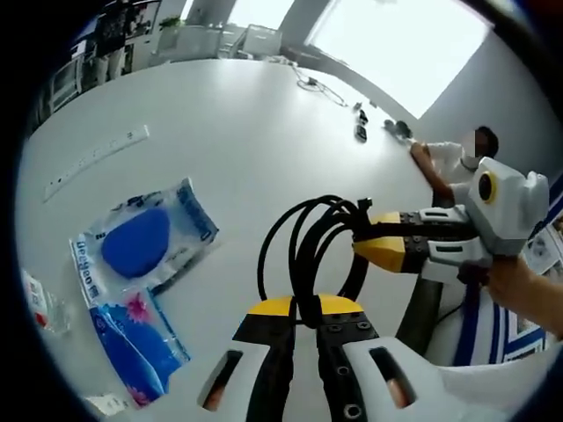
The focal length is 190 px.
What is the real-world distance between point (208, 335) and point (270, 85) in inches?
29.41

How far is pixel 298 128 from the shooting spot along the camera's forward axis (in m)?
0.45

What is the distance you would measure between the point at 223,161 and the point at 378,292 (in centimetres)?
34.6

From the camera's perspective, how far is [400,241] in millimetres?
137

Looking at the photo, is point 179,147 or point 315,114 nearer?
point 179,147

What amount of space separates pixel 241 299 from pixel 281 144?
31.4cm

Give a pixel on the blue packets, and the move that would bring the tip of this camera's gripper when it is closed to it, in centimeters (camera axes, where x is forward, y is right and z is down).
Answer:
(142, 242), offset (3.8, -18.4, -2.0)

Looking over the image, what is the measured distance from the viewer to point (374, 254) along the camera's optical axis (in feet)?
0.47

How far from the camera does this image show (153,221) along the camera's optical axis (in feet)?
0.60

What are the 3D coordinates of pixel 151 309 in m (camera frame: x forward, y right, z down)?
(0.128, -0.151, 0.095)

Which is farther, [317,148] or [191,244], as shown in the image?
[317,148]

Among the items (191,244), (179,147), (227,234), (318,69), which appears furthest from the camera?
(318,69)

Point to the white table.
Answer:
(229, 132)

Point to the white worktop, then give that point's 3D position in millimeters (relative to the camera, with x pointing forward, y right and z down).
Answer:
(246, 132), at (359, -112, -180)

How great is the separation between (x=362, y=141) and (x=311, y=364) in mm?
641

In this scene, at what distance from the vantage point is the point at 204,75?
456 millimetres

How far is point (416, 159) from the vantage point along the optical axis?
0.81 metres

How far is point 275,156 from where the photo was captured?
0.35 m

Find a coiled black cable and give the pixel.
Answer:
(308, 236)

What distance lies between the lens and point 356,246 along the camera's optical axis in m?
0.16

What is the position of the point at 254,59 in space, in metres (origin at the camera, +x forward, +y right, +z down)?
(1.197, -0.402, -1.416)
